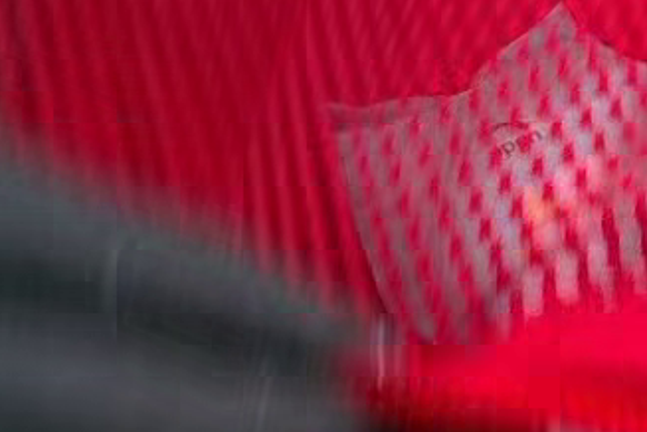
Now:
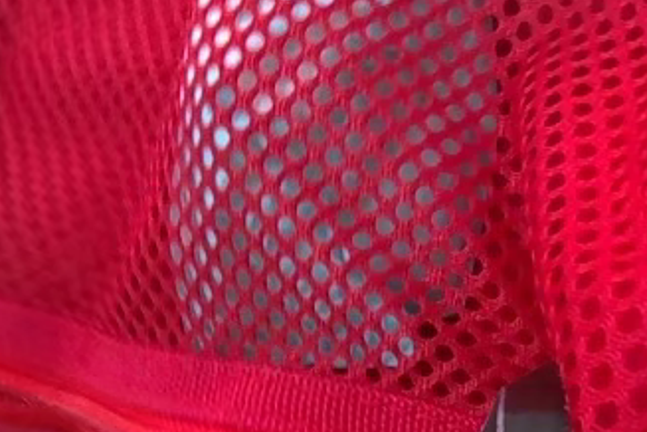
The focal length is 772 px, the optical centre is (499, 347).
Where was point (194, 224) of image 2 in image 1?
out of view
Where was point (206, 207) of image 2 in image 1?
out of view
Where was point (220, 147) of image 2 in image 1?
out of view
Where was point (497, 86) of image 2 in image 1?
out of view
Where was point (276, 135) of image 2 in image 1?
out of view
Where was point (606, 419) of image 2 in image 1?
moved
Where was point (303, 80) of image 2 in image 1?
out of view
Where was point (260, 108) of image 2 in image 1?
out of view
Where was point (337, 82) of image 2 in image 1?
out of view
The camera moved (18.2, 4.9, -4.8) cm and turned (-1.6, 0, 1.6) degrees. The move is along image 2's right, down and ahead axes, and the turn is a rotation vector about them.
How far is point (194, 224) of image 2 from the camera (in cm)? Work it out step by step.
Match in image 1: out of view, so can't triangulate
Estimated depth ≈ 11.5 cm
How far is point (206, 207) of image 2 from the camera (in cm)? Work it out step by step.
Match in image 1: out of view, so can't triangulate
Estimated depth ≈ 11.3 cm
